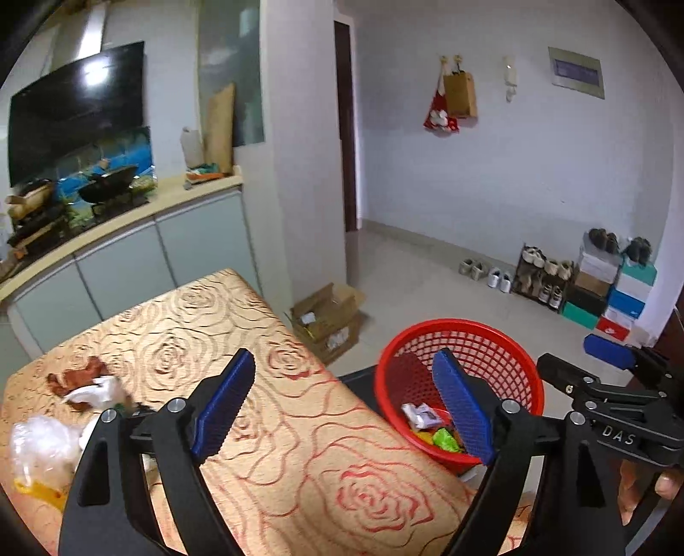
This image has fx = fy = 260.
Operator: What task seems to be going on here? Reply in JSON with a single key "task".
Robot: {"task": "picking up items from the tabletop and putting them in the basket"}
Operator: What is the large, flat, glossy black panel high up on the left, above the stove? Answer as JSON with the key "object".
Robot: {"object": "range hood"}
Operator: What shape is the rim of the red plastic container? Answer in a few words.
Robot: Round
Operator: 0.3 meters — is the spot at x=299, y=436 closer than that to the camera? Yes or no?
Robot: Yes
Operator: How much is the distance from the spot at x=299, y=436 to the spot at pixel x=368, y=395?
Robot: 0.26 meters
